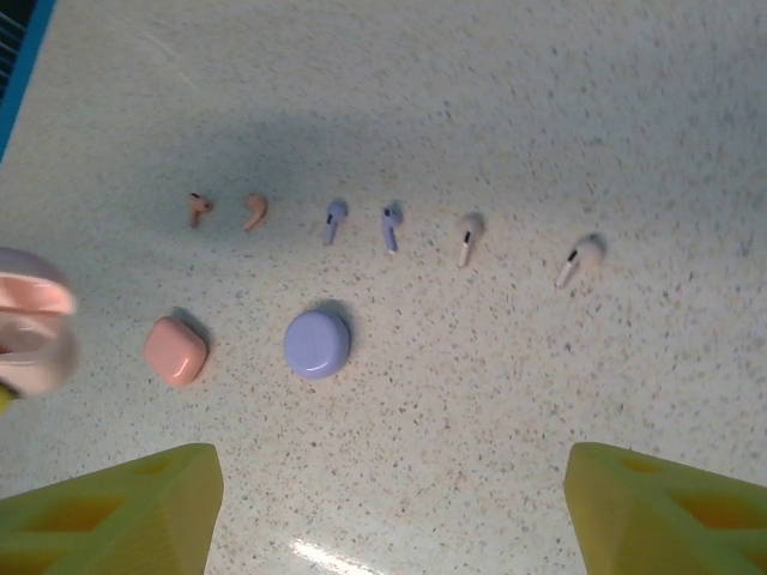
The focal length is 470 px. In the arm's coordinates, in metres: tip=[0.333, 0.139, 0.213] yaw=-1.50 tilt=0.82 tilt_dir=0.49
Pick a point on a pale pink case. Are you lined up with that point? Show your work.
Pale pink case: pixel (38, 346)
Spot straight below the gripper: (531, 437)
Offset right in the image ≈ -0.131 m
Offset up in the image ≈ 0.033 m
Image right, in the arm's axes = (cos(yaw), sin(yaw)) = (cos(-1.50), sin(-1.50)) = (0.071, -0.997)
Image up, in the arm's axes = (-sin(yaw), cos(yaw)) = (0.997, 0.071)
Move = offset right × image right + offset up × image up = -0.131 × (0.071, -0.997) + 0.033 × (0.997, 0.071) = (0.024, 0.133) m
New position = tip + move = (0.333, 0.139) + (0.024, 0.133) = (0.357, 0.272) m
Distance to move = √(0.024² + 0.133²) = 0.135 m
Lined up (within 0.02 m)? 0.135 ≥ 0.02, so no
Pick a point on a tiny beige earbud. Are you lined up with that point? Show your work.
Tiny beige earbud: pixel (257, 203)
Spot straight below the gripper: (531, 437)
Offset right in the image ≈ -0.201 m
Offset up in the image ≈ 0.184 m
Image right, in the arm's axes = (cos(yaw), sin(yaw)) = (cos(-1.50), sin(-1.50)) = (0.071, -0.997)
Image up, in the arm's axes = (-sin(yaw), cos(yaw)) = (0.997, 0.071)
Move = offset right × image right + offset up × image up = -0.201 × (0.071, -0.997) + 0.184 × (0.997, 0.071) = (0.169, 0.213) m
New position = tip + move = (0.333, 0.139) + (0.169, 0.213) = (0.502, 0.352) m
Distance to move = √(0.169² + 0.213²) = 0.272 m
Lined up (within 0.02 m)? 0.272 ≥ 0.02, so no
